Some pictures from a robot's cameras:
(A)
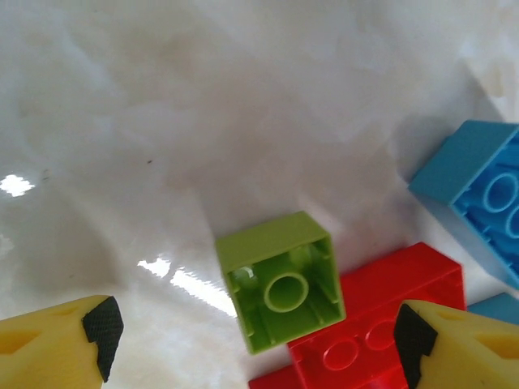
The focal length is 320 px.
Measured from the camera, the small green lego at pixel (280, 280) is 4.0 inches away.
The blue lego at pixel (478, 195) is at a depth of 3.9 inches.
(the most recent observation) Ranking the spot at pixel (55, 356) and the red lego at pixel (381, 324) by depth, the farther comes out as the red lego at pixel (381, 324).
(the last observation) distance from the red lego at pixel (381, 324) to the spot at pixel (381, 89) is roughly 3.1 inches
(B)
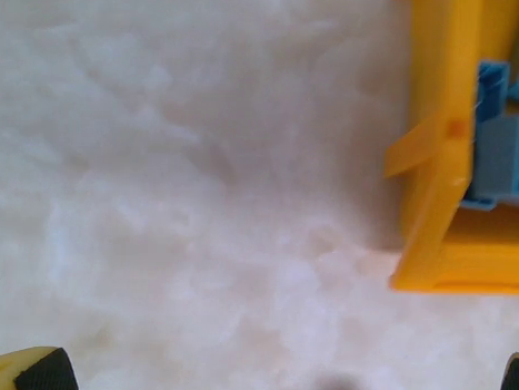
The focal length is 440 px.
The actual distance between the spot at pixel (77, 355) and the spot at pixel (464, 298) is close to 7.2 inches.
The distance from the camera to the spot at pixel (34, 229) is 8.3 inches.
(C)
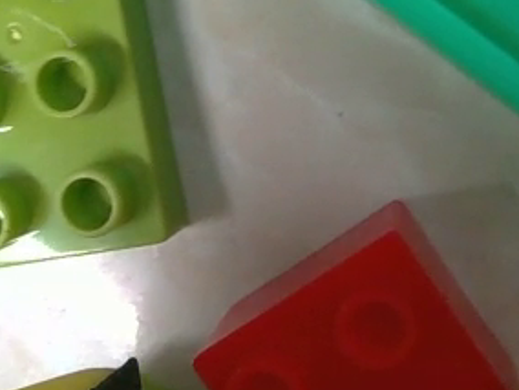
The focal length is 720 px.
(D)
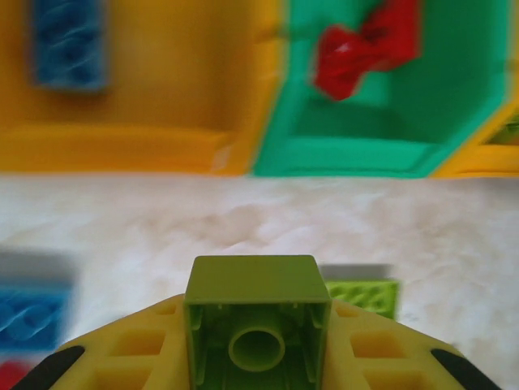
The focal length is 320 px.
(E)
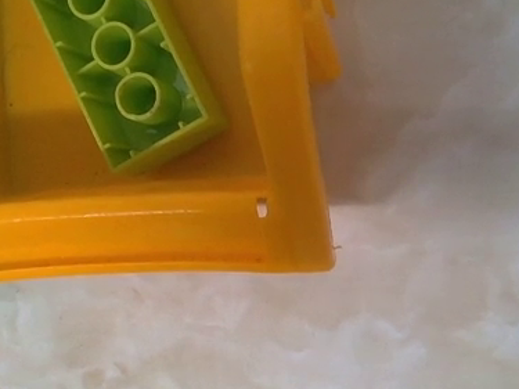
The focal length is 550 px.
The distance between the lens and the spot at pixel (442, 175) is 6.1 inches.
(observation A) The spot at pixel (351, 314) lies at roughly 4.0 inches from the camera.
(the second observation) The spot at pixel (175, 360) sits 8.0 inches from the camera.
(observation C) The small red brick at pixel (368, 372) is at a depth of 3.4 inches.
